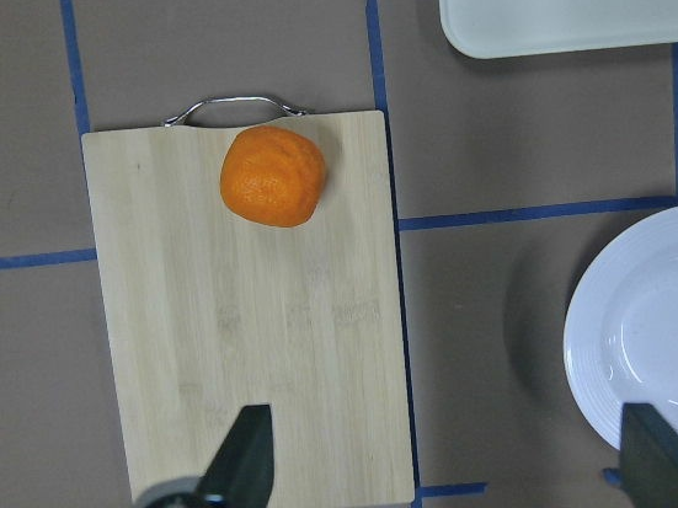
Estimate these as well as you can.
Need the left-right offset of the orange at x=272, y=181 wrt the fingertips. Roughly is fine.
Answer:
That's 10 centimeters to the left.
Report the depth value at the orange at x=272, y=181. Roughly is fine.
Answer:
It's roughly 39 centimeters from the lens.
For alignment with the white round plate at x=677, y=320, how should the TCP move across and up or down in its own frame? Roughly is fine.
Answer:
Move the gripper 22 centimeters to the right and 6 centimeters down.
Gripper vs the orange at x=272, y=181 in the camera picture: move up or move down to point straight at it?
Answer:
Up, in its own frame.
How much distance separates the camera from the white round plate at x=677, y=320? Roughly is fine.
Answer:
Approximately 48 centimeters.
